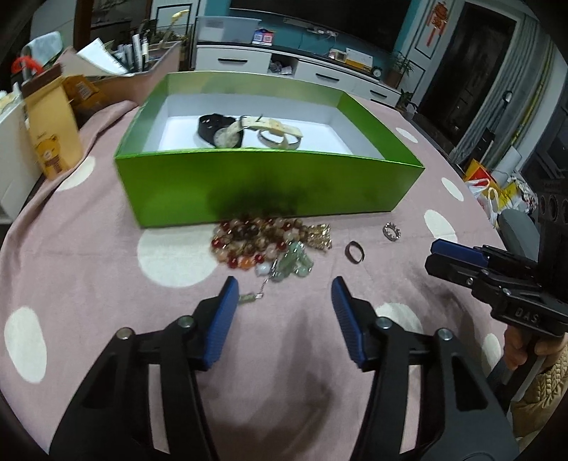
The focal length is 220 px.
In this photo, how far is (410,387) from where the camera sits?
121mm

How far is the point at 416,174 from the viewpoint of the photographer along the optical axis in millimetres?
197

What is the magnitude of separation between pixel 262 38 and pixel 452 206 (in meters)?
1.851

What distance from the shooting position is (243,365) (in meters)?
0.118

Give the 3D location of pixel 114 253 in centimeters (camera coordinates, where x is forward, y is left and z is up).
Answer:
(13.6, 13.7, -2.3)

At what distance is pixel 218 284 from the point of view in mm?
148

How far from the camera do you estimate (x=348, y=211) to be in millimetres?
219

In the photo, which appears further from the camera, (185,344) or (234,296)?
(234,296)

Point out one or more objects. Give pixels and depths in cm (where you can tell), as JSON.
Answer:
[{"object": "gold chain", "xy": [320, 238]}, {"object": "studded ring", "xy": [391, 231]}, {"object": "green box", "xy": [270, 184], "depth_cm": 15.9}, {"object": "black band", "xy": [211, 126]}, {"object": "cream-strapped watch", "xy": [227, 137], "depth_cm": 18.8}, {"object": "dark ring", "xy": [355, 252]}]

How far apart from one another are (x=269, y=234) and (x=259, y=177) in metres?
0.047

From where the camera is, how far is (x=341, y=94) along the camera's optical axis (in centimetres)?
30.5

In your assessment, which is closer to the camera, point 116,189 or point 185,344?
point 185,344

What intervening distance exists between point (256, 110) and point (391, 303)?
30.9 centimetres

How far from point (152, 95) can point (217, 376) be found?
249 mm

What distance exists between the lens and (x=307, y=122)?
13.27 inches

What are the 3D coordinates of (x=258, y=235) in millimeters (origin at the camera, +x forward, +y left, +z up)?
(172, 20, -8)

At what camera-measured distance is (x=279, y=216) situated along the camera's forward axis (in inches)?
7.63

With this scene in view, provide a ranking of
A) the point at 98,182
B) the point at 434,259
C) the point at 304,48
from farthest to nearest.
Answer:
the point at 304,48 > the point at 98,182 > the point at 434,259
